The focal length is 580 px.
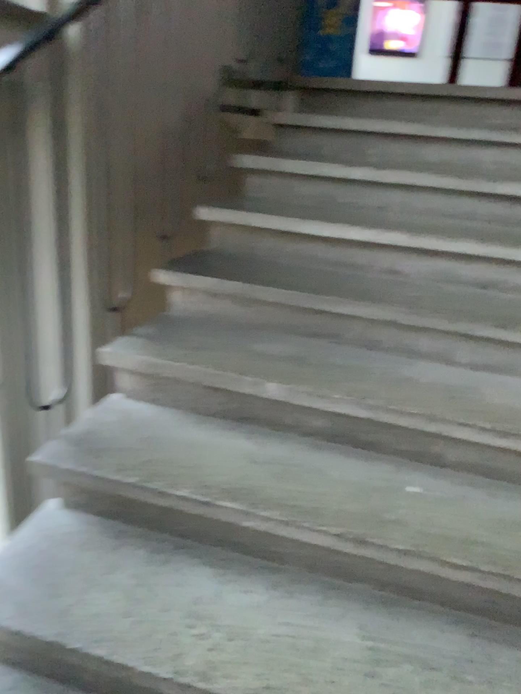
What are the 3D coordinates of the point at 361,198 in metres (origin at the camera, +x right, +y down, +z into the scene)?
(0.38, -0.54, 2.17)

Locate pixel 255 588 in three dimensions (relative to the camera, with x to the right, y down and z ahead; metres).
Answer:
(-0.01, 0.54, 1.25)

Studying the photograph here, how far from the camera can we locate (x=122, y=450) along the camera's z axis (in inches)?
56.5

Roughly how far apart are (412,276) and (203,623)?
4.02 ft

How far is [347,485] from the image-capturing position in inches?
53.7

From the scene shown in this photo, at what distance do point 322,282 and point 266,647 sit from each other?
109 centimetres

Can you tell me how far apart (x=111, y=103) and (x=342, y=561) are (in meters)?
1.76

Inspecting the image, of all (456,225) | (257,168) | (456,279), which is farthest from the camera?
(257,168)

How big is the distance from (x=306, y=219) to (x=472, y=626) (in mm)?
1334

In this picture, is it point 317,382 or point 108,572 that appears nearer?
point 108,572

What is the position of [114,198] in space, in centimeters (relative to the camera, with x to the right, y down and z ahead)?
(-56, -55, 223)

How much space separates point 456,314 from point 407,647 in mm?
889

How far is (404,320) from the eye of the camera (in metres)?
1.67

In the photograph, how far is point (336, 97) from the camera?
8.77ft

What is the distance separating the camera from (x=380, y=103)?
2.62m

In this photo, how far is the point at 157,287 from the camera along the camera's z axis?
2451 mm

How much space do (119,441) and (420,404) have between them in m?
0.76

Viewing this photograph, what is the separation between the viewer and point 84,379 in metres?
2.07

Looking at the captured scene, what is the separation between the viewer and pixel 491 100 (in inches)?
97.9

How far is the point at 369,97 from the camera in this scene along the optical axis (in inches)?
104

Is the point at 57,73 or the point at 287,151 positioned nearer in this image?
the point at 57,73

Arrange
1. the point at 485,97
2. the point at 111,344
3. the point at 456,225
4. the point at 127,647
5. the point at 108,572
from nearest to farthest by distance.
the point at 127,647, the point at 108,572, the point at 111,344, the point at 456,225, the point at 485,97

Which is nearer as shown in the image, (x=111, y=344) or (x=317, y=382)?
(x=317, y=382)
